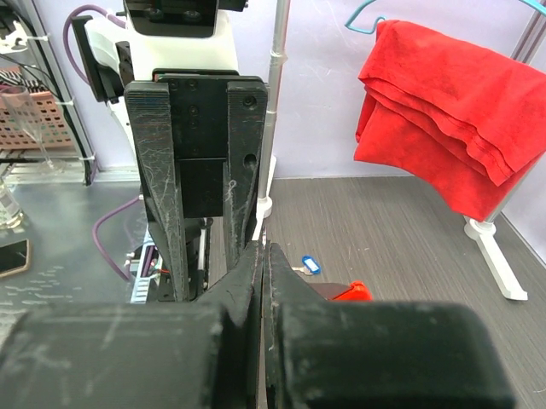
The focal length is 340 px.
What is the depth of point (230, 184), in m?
0.188
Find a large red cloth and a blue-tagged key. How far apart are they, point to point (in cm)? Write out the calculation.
Large red cloth: at (454, 114), depth ≈ 53.0 cm
Blue-tagged key: at (308, 260), depth ≈ 68.4 cm
Gap across the image ≈ 33.4 cm
Depth gap = 68.4 - 53.0 = 15.4 cm
Straight-line distance = √(gap across the image² + depth gap²) = √(33.4² + 15.4²) = 36.8 cm
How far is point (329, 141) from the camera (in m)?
0.875
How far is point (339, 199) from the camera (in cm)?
82.9
